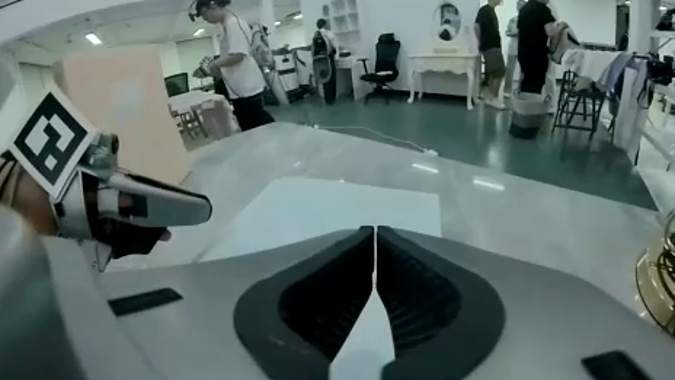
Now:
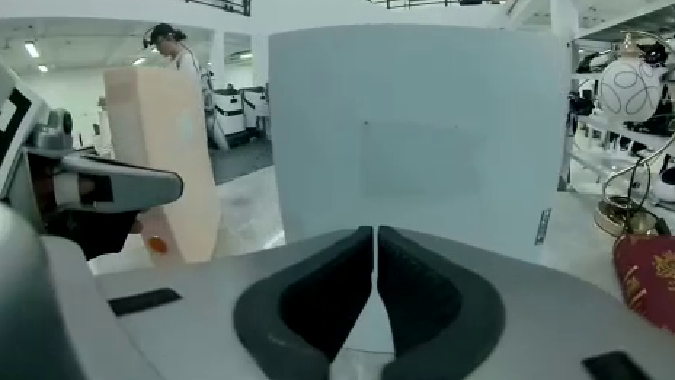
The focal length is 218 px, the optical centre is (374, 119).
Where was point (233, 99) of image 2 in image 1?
[285, 59]
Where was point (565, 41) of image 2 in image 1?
out of view
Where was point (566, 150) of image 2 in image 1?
[637, 127]
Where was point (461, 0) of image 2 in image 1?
out of view
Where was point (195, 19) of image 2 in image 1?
out of view
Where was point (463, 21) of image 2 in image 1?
out of view
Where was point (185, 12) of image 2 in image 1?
out of view
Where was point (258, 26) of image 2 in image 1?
out of view
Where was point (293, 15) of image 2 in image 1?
out of view
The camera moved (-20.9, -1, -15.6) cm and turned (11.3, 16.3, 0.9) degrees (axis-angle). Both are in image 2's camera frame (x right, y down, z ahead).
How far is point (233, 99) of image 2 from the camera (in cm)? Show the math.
Match in image 1: (285, 59)
Lens distortion: too large to triangulate
Depth by eye ≈ 363.2 cm
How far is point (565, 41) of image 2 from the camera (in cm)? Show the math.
Match in image 1: out of view, so can't triangulate
Depth by eye ≈ 190.6 cm
